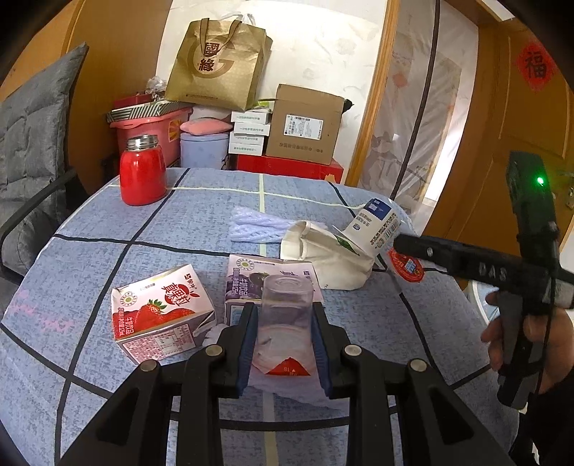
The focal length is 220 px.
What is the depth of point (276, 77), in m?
0.685
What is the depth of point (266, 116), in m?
0.629
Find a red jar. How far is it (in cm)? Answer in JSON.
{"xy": [142, 176], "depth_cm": 26.4}
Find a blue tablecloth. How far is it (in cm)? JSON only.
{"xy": [179, 229], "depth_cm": 24.9}
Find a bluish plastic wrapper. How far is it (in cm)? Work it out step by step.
Pixel: (258, 226)
Opposite edges: (260, 243), (263, 212)
Apparent span = sqrt((263 - 260)^2 + (243 - 212)^2) = 31 px
True span ≈ 3.5 cm
Distance from the camera = focal length * true span / apparent span = 220 * 3.5 / 31 = 24.8 cm
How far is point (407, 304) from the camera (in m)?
0.215
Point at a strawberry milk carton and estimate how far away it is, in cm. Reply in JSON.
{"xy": [161, 312], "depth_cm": 12.4}
